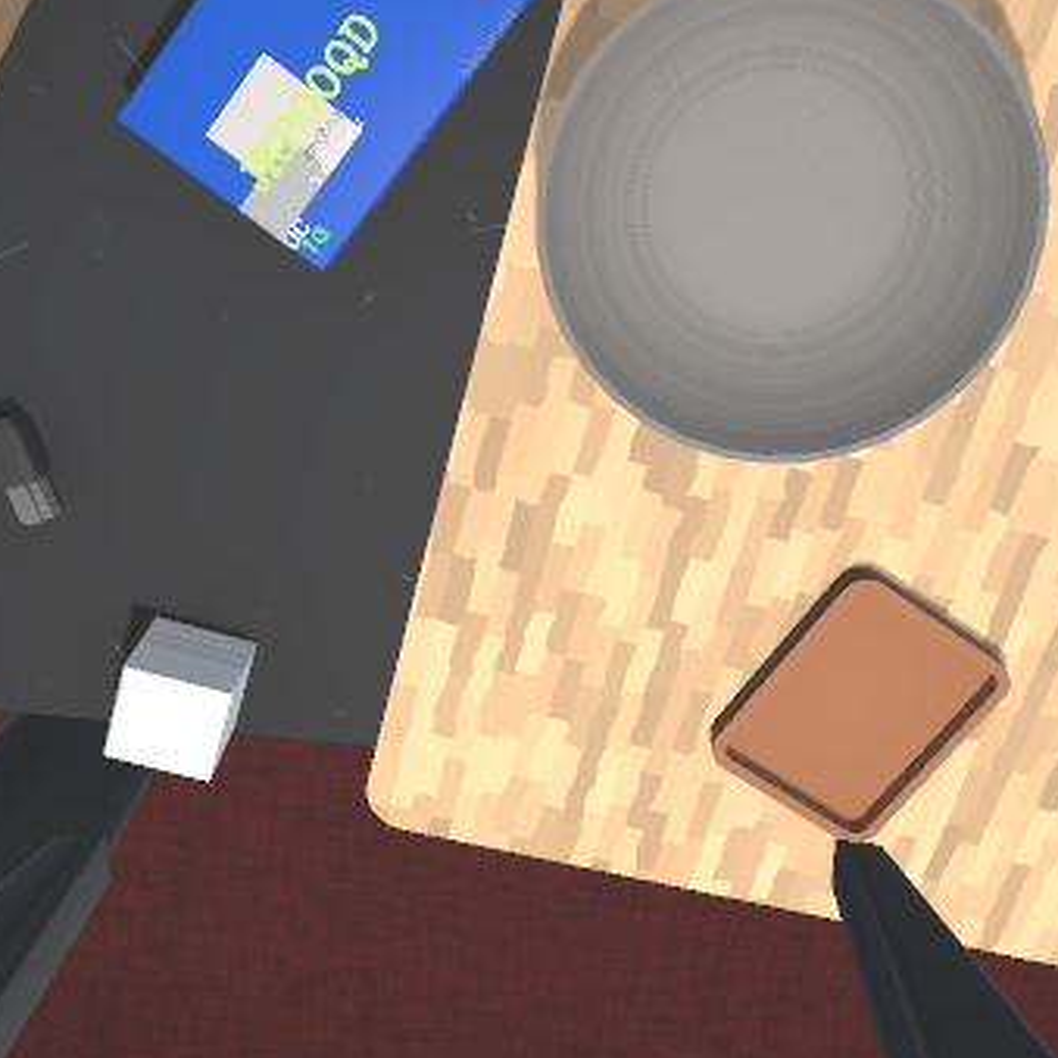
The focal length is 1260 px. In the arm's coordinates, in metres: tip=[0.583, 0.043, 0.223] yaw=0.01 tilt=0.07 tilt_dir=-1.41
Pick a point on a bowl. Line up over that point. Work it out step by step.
Bowl: at (791, 204)
Where the gripper would land: (549, 245)
Offset right in the image ≈ 0.079 m
Offset up in the image ≈ 0.009 m
Image right, in the arm's axes = (cos(yaw), sin(yaw)) = (cos(0.01), sin(0.01)) = (1.000, 0.010)
Image up, in the arm's axes = (-sin(yaw), cos(yaw)) = (-0.010, 1.000)
Move = offset right · image right + offset up · image up = 0.079 · (1.000, 0.010) + 0.009 · (-0.010, 1.000) = (0.079, 0.010) m
Target = tip + move = (0.583, 0.043) + (0.079, 0.010) = (0.662, 0.053) m
Length of the move = √(0.079² + 0.010²) = 0.080 m
Lined up to begin with (within 0.02 m)? 0.080 ≥ 0.02, so no
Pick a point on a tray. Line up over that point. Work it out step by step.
Tray: at (859, 706)
Where the gripper would land: (549, 245)
Offset right in the image ≈ 0.119 m
Offset up in the image ≈ -0.183 m
Image right, in the arm's axes = (cos(yaw), sin(yaw)) = (cos(0.01), sin(0.01)) = (1.000, 0.010)
Image up, in the arm's axes = (-sin(yaw), cos(yaw)) = (-0.010, 1.000)
Move = offset right · image right + offset up · image up = 0.119 · (1.000, 0.010) + (-0.183) · (-0.010, 1.000) = (0.121, -0.182) m
Target = tip + move = (0.583, 0.043) + (0.121, -0.182) = (0.704, -0.139) m
Length of the move = √(0.121² + (-0.182)²) = 0.219 m
Lined up to begin with (within 0.02 m)? 0.219 ≥ 0.02, so no
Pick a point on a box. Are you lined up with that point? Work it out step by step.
Box: at (338, 26)
Where the gripper would land: (549, 245)
Offset right in the image ≈ -0.063 m
Offset up in the image ≈ 0.063 m
Image right, in the arm's axes = (cos(yaw), sin(yaw)) = (cos(0.01), sin(0.01)) = (1.000, 0.010)
Image up, in the arm's axes = (-sin(yaw), cos(yaw)) = (-0.010, 1.000)
Move = offset right · image right + offset up · image up = -0.063 · (1.000, 0.010) + 0.063 · (-0.010, 1.000) = (-0.064, 0.062) m
Target = tip + move = (0.583, 0.043) + (-0.064, 0.062) = (0.519, 0.105) m
Length of the move = √((-0.064)² + 0.062²) = 0.089 m
Lined up (within 0.02 m)? 0.089 ≥ 0.02, so no
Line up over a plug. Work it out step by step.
Plug: at (17, 463)
Where the gripper would land: (549, 245)
Offset right in the image ≈ -0.181 m
Offset up in the image ≈ -0.082 m
Image right, in the arm's axes = (cos(yaw), sin(yaw)) = (cos(0.01), sin(0.01)) = (1.000, 0.010)
Image up, in the arm's axes = (-sin(yaw), cos(yaw)) = (-0.010, 1.000)
Move = offset right · image right + offset up · image up = -0.181 · (1.000, 0.010) + (-0.082) · (-0.010, 1.000) = (-0.180, -0.084) m
Target = tip + move = (0.583, 0.043) + (-0.180, -0.084) = (0.403, -0.041) m
Length of the move = √((-0.180)² + (-0.084)²) = 0.199 m
Lined up to begin with (within 0.02 m)? 0.199 ≥ 0.02, so no
